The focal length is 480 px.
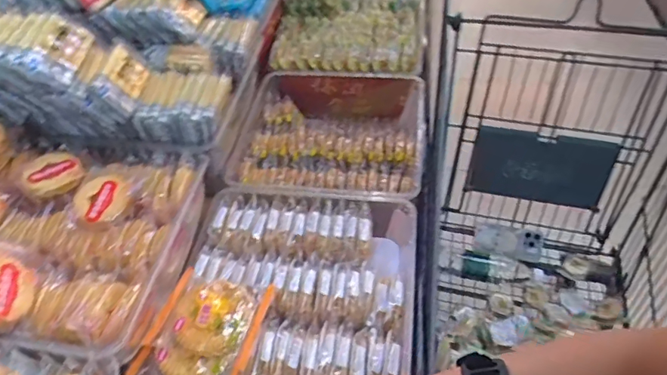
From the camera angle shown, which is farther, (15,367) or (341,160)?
(341,160)

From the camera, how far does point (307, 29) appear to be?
97.7 centimetres

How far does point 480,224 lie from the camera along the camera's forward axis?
1125 millimetres

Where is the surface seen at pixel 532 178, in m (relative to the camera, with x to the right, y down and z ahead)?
(0.425, -0.019, 1.044)

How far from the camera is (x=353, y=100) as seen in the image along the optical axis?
98.1 centimetres

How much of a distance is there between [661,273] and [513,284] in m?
0.266

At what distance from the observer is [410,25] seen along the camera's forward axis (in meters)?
0.974

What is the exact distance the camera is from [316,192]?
28.48 inches

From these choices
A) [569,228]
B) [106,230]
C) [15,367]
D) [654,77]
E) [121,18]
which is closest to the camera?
[15,367]

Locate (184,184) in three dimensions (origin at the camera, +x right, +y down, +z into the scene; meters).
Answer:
(-0.198, -0.004, 0.624)

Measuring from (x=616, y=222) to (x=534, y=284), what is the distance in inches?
8.97

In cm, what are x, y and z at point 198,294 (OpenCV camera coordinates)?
(-16.3, 12.9, 56.6)

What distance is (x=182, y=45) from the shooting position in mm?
733

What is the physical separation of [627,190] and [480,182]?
11.33 inches

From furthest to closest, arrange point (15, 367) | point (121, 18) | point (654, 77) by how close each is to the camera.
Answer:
point (654, 77), point (121, 18), point (15, 367)

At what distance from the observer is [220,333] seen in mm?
533

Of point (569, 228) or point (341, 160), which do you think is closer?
point (341, 160)

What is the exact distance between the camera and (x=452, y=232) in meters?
1.147

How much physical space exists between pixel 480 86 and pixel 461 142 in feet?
0.408

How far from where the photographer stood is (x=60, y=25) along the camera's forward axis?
60.0 cm

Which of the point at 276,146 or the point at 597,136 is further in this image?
the point at 597,136

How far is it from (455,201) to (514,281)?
21.2cm

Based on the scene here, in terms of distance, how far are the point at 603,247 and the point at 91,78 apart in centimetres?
107.8
